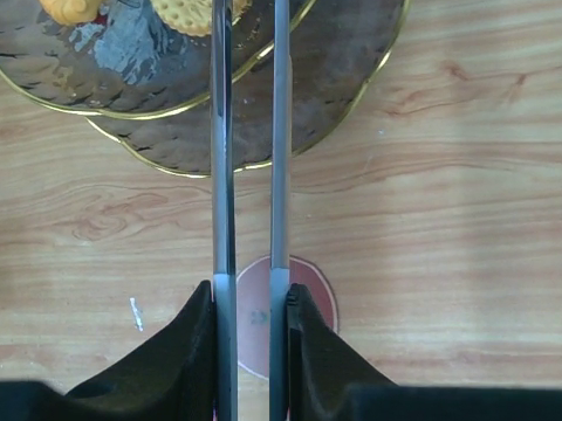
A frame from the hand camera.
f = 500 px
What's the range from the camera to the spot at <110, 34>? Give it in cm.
Looks like 23.8 centimeters.
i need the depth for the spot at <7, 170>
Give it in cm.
The depth is 39.4 centimeters.
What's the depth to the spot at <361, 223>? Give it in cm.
Roughly 33.2 centimeters from the viewpoint.
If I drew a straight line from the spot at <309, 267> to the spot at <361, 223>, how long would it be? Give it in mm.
Just about 45 millimeters.
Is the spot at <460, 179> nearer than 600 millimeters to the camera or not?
yes
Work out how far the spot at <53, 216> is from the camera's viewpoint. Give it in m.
Roughly 0.386 meters from the viewpoint.
